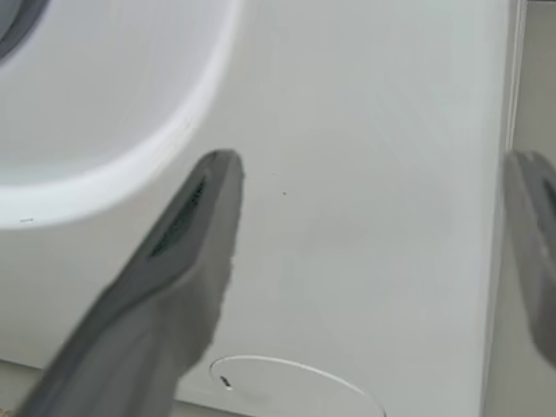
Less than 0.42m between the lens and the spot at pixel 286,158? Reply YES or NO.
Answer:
YES
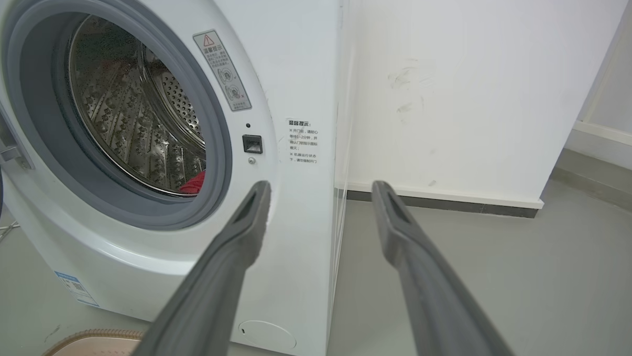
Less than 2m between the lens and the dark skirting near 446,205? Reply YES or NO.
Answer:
YES
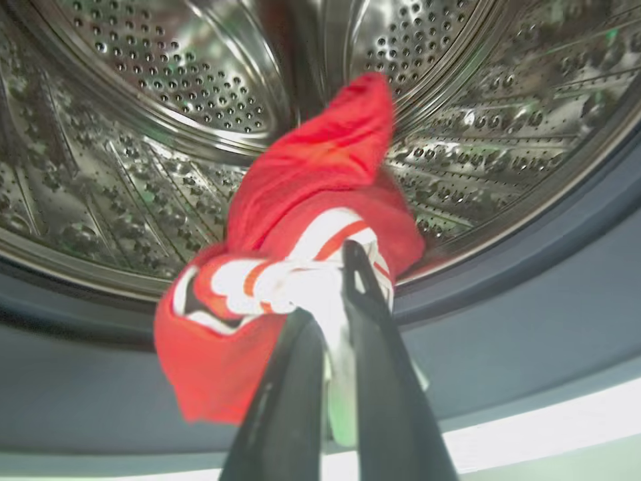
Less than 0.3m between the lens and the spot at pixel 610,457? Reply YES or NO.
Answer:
YES
